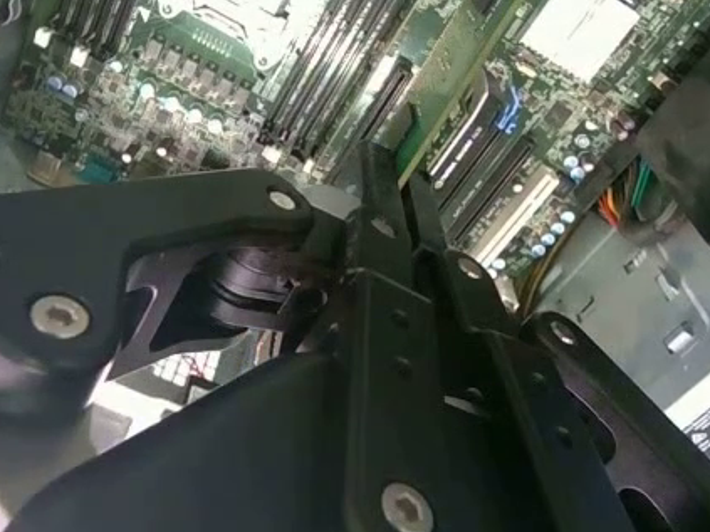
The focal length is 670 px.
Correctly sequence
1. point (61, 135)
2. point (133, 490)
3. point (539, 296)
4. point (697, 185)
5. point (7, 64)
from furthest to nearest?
point (539, 296), point (61, 135), point (7, 64), point (697, 185), point (133, 490)

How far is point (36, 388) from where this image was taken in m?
0.069

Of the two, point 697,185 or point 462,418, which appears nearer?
point 462,418

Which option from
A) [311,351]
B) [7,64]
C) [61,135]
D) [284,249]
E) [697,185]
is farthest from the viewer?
[61,135]

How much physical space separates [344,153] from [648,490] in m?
0.300

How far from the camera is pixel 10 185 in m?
0.331

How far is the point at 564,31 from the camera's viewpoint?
328 millimetres

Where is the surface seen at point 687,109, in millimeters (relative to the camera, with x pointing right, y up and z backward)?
(157, 74, -312)

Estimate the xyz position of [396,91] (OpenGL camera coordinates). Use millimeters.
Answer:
(23, 94, -354)

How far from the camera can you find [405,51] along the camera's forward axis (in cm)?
34.6

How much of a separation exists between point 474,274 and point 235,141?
27.6cm

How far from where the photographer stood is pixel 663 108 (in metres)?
0.329

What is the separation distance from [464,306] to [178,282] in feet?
0.160

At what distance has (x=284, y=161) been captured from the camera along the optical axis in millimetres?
381

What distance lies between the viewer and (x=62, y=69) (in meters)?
0.358

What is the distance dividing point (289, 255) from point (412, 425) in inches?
2.03

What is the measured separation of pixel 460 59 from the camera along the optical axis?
0.160 meters

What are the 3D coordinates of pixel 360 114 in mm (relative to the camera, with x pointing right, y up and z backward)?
(3, 85, -367)

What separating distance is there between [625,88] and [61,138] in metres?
0.318

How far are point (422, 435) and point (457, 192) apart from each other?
0.318 metres

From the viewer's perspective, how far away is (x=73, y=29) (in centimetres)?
34.0

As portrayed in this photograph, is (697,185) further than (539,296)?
No

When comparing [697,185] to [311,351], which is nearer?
[311,351]
